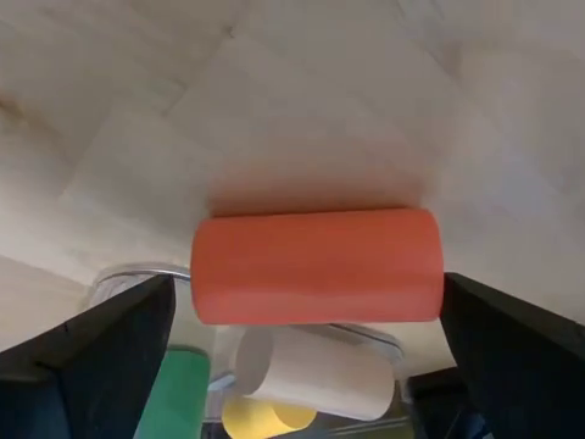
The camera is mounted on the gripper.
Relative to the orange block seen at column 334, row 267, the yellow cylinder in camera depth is farther.
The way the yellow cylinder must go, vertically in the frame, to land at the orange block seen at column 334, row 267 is up.
